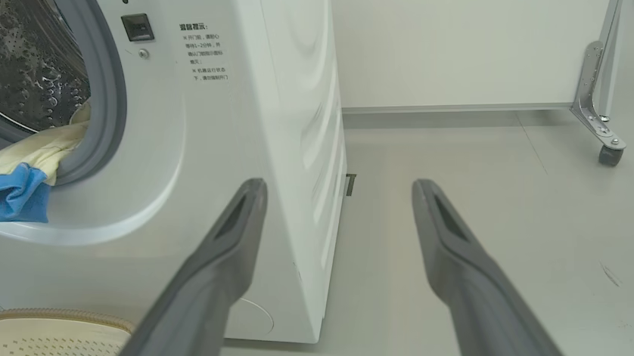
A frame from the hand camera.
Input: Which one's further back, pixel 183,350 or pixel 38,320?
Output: Pixel 38,320
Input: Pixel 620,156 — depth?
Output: Approx. 0.785m
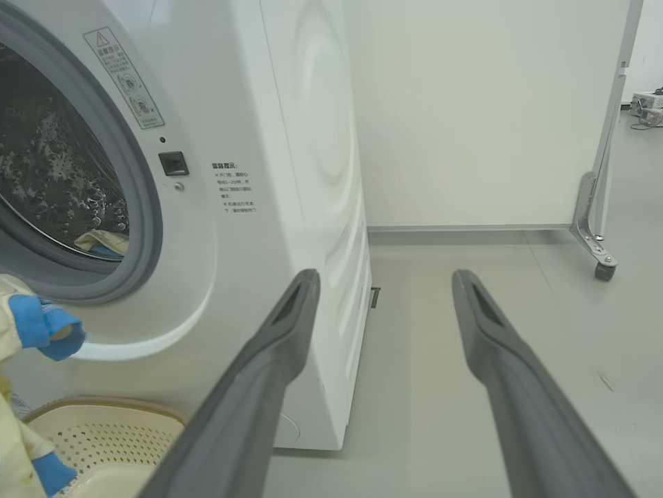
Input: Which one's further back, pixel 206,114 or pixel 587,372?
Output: Pixel 587,372
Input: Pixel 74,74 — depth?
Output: Approx. 0.295m
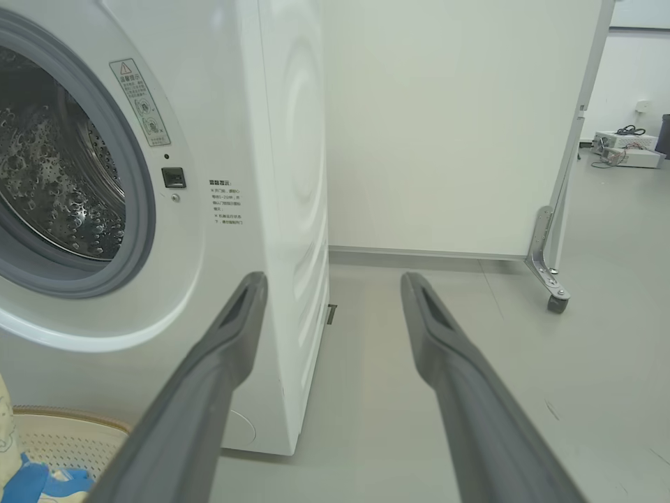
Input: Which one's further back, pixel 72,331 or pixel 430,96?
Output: Pixel 430,96
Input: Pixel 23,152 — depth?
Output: Approx. 0.469m
